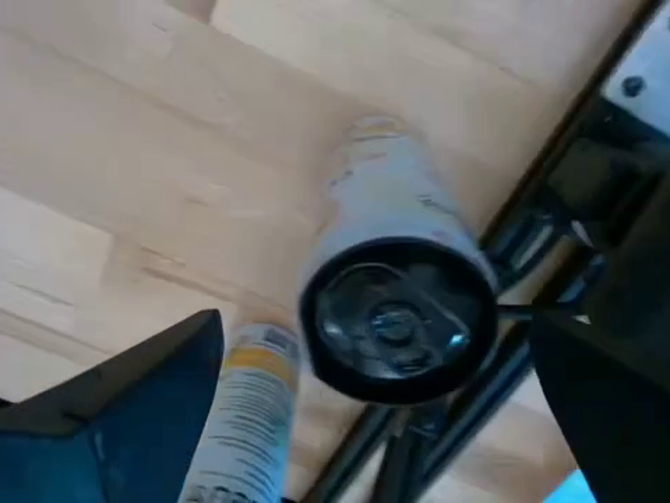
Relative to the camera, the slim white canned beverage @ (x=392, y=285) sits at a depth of 11.2 centimeters.
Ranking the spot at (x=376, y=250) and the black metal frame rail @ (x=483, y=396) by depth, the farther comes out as the black metal frame rail @ (x=483, y=396).
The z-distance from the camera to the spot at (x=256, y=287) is 29.9 centimeters.
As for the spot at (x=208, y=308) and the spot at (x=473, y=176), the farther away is the spot at (x=208, y=308).
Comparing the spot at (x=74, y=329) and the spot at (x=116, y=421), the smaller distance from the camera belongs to the spot at (x=116, y=421).
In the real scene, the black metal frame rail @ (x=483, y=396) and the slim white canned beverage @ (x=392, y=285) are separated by 22.4 centimeters, point to point.
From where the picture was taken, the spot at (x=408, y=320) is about 11.5 centimeters away.
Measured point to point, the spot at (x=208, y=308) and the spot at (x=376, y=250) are 22.6 centimeters apart.
